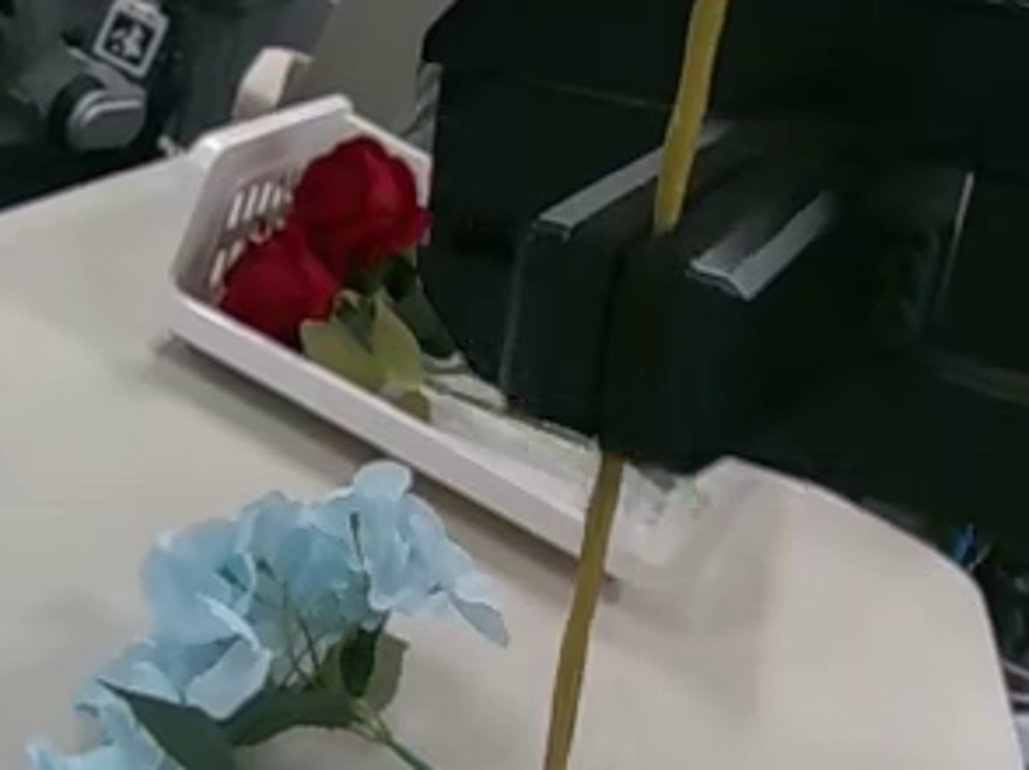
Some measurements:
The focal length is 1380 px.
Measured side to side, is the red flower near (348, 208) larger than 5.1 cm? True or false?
True

